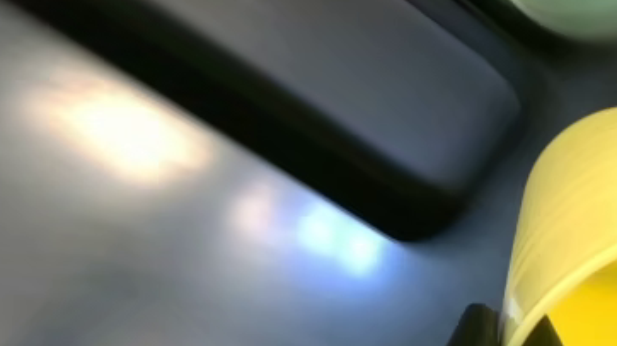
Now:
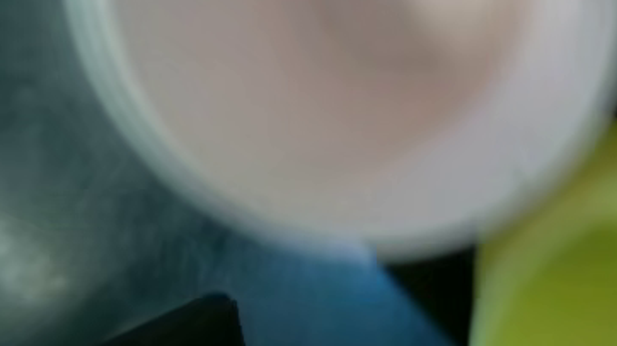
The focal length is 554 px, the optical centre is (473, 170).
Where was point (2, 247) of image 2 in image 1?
out of view
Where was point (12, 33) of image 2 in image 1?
out of view
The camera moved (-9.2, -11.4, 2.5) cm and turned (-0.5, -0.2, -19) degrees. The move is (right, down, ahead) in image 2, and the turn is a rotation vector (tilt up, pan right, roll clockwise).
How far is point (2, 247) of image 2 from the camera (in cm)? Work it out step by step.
In image 1: out of view, so can't triangulate
Estimated depth ≈ 17.7 cm
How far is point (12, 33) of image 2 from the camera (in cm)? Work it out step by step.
In image 1: out of view, so can't triangulate
Estimated depth ≈ 15.7 cm
